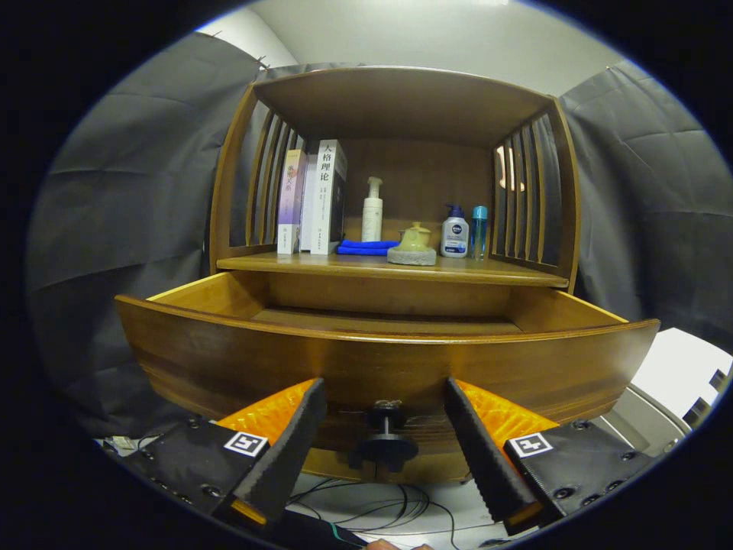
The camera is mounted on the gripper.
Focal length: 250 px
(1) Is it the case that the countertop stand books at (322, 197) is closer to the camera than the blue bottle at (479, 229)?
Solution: Yep.
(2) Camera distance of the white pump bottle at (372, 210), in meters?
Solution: 0.531 m.
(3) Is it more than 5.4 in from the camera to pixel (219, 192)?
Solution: Yep.
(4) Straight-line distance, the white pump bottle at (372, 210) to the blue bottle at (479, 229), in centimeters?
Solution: 24.8 cm.
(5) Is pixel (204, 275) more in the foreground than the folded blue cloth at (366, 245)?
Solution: Nope.
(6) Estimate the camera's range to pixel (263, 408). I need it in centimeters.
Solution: 10.0 cm.
